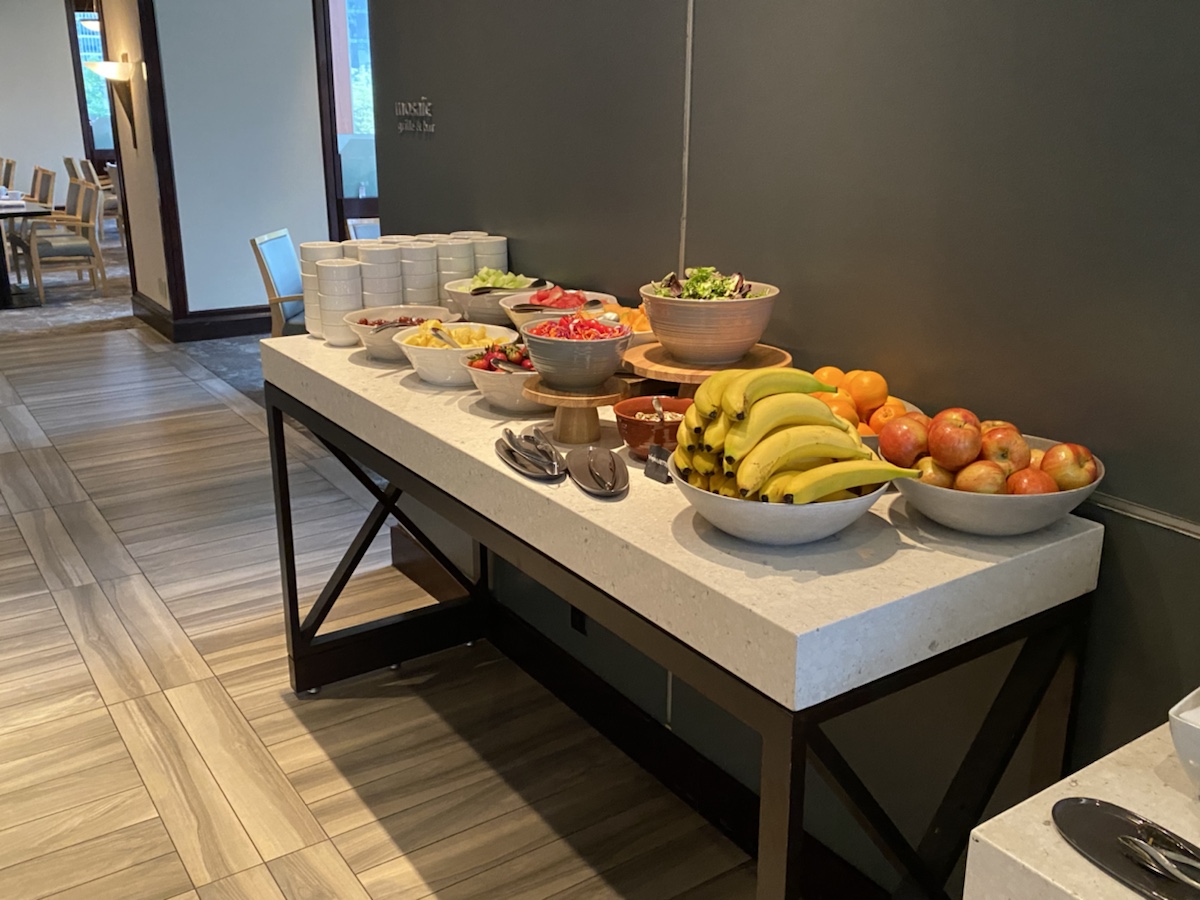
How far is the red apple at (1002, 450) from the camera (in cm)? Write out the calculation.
Opposite edges: (1006, 424), (1007, 474)
True size: about 6.2 cm
Size in pixels = sqrt((1007 - 1006)^2 + (474 - 424)^2) = 50 px
Focal length: about 1030 px
Distance = focal length * true size / size in pixels = 1030 * 6.2 / 50 = 127.7 cm
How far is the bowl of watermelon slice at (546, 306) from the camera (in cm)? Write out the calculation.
Opposite edges: (508, 317), (612, 295)
True size: about 21.6 cm
Size in pixels = sqrt((612 - 508)^2 + (317 - 295)^2) = 106 px
Distance = focal length * true size / size in pixels = 1030 * 21.6 / 106 = 209.9 cm
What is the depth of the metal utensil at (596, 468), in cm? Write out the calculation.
Opposite edges: (605, 449), (607, 491)
True size: about 5.9 cm
Size in pixels = sqrt((607 - 605)^2 + (491 - 449)^2) = 42 px
Distance = focal length * true size / size in pixels = 1030 * 5.9 / 42 = 144.7 cm
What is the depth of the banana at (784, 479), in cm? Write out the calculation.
Opposite edges: (750, 497), (830, 459)
True size: about 10.3 cm
Size in pixels = sqrt((830 - 750)^2 + (497 - 459)^2) = 89 px
Distance = focal length * true size / size in pixels = 1030 * 10.3 / 89 = 119.2 cm
